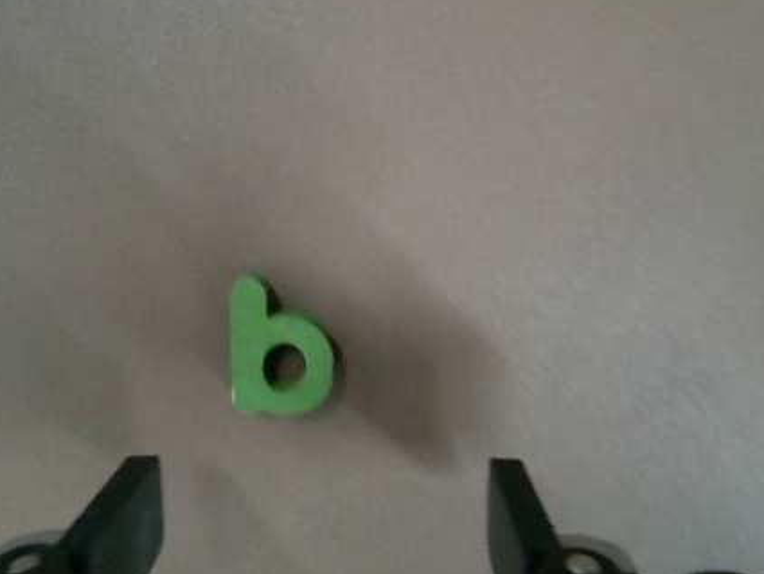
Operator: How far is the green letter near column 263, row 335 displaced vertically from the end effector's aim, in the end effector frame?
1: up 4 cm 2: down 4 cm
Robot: 1: up 4 cm
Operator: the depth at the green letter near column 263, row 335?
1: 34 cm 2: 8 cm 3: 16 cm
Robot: 3: 16 cm
